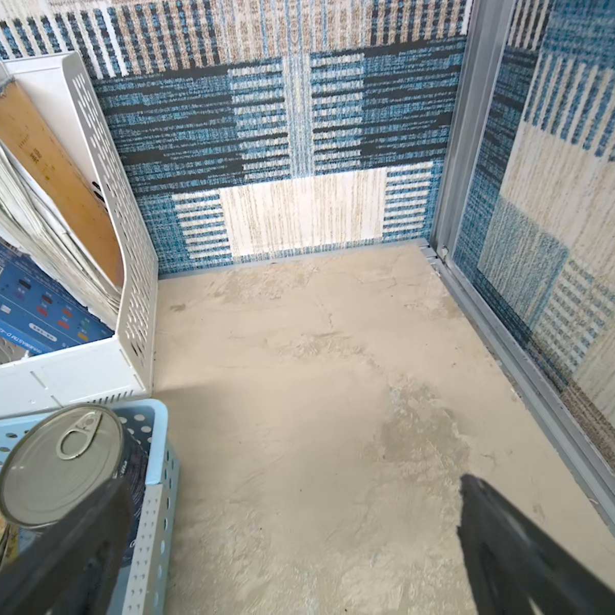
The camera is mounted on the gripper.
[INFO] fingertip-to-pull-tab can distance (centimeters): 20.4
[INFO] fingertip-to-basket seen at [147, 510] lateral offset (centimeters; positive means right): -9.4
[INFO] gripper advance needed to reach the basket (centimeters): 8.0
